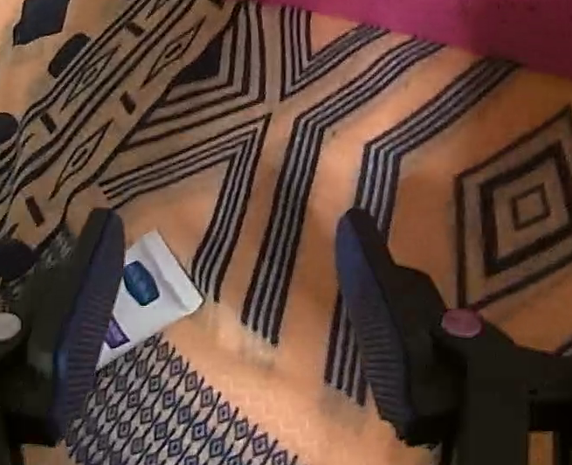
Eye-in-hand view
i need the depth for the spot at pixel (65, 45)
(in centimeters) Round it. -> 29 centimeters
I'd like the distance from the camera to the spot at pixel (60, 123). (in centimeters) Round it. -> 25 centimeters
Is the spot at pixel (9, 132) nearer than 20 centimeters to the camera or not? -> Nope
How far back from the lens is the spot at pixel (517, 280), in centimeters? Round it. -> 14 centimeters
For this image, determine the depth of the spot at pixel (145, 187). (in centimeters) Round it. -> 21 centimeters
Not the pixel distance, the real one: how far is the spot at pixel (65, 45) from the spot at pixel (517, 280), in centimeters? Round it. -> 28 centimeters
